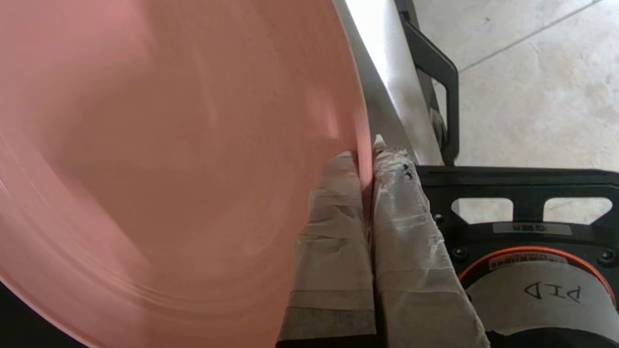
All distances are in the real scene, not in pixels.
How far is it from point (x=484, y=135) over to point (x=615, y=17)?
About 27 cm apart.
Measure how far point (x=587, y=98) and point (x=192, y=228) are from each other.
Estimated: 75 cm.
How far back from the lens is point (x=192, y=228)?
About 21 cm.
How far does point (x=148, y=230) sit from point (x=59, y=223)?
Best guess: 4 cm.
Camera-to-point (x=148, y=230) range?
The depth is 21 cm.
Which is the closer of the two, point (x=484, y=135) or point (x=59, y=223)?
It's point (x=59, y=223).
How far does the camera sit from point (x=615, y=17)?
Maybe 67 cm.
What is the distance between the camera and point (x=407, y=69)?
59 cm.
